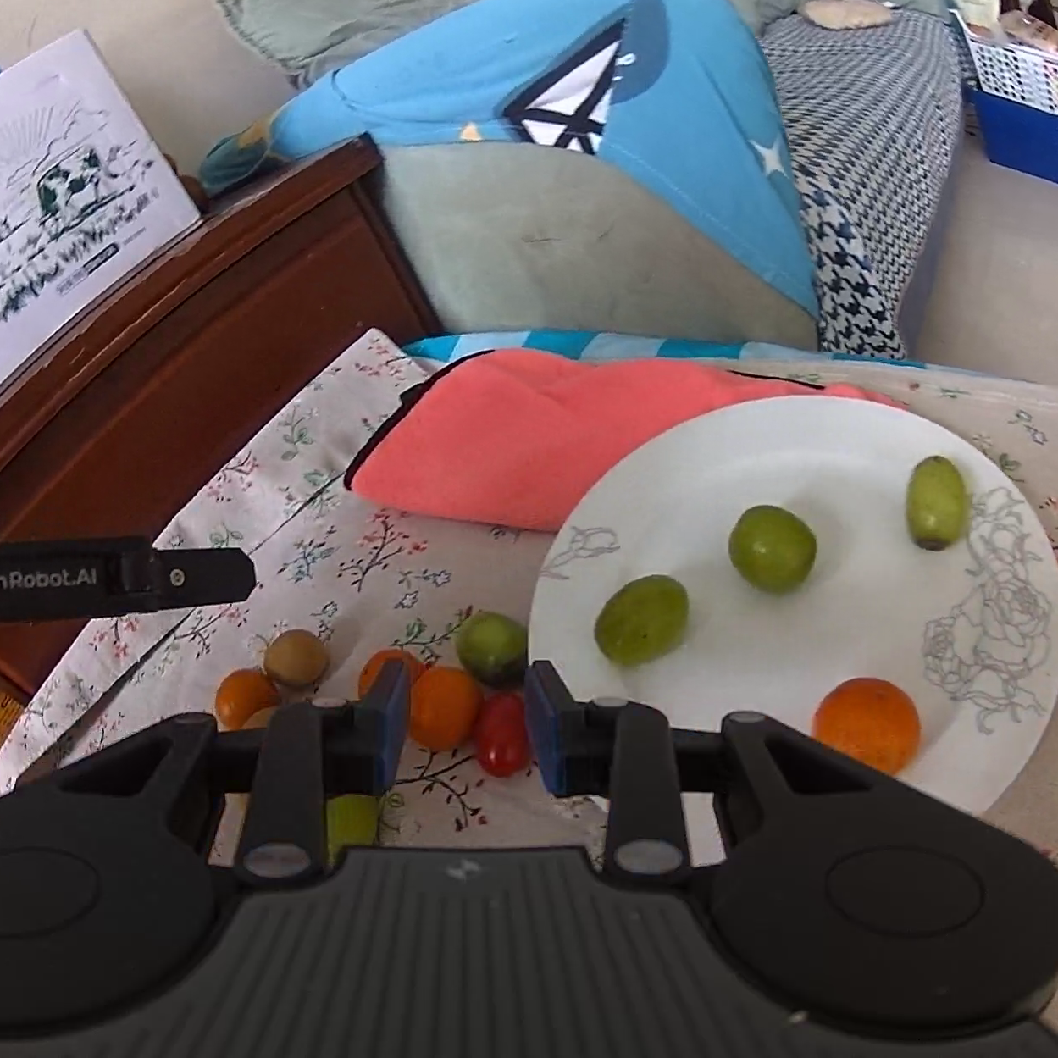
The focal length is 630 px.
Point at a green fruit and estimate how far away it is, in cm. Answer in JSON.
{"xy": [641, 623], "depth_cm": 20.7}
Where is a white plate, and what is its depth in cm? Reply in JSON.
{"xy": [966, 628], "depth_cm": 16.6}
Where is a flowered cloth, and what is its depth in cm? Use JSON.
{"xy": [368, 578], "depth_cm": 32.5}
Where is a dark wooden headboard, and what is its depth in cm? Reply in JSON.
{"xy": [105, 436], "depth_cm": 36.6}
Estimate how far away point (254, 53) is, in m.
0.623
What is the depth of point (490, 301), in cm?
48.3
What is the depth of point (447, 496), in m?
0.325
